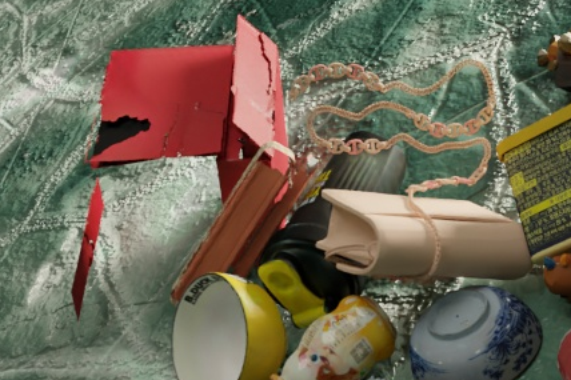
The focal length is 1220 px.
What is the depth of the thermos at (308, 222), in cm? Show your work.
Edges: (397, 145), (284, 310)
Physical size across the view ≈ 18.4 cm
Size in pixels = √((397 - 284)² + (310 - 145)²) = 200 px
Distance = focal length × physical size / size in pixels = 1220 × 18.4 / 200 = 112.2 cm
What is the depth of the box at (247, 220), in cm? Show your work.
Edges: (266, 160), (174, 303)
Physical size across the view ≈ 15.7 cm
Size in pixels = √((266 - 174)² + (303 - 160)²) = 170 px
Distance = focal length × physical size / size in pixels = 1220 × 15.7 / 170 = 112.7 cm
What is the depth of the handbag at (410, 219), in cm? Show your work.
Edges: (315, 244), (527, 244)
Physical size across the view ≈ 17.1 cm
Size in pixels = 527 - 315 = 212 px
Distance = focal length × physical size / size in pixels = 1220 × 17.1 / 212 = 98.4 cm
